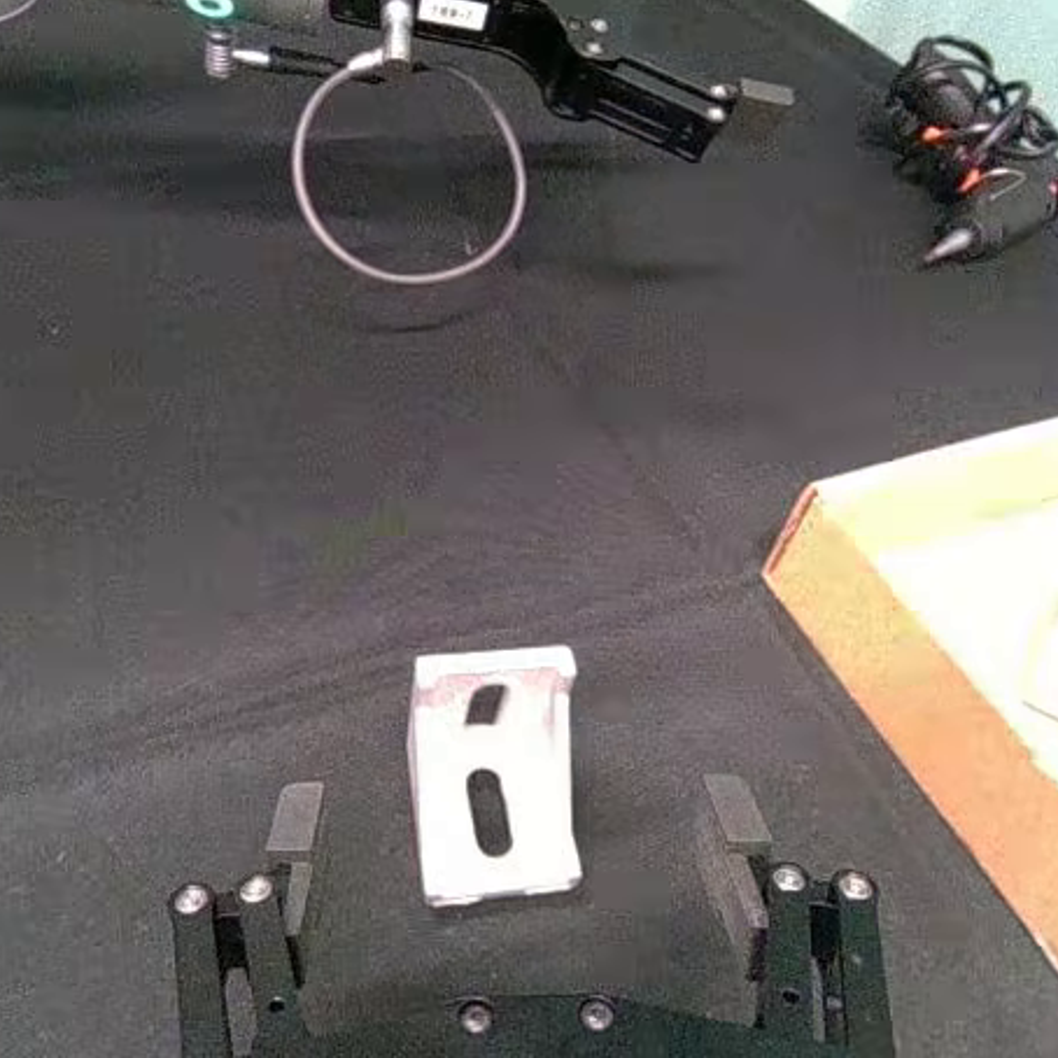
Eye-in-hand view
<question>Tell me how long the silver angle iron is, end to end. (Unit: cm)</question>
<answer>5.5 cm</answer>
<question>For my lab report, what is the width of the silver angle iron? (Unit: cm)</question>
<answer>3.8 cm</answer>
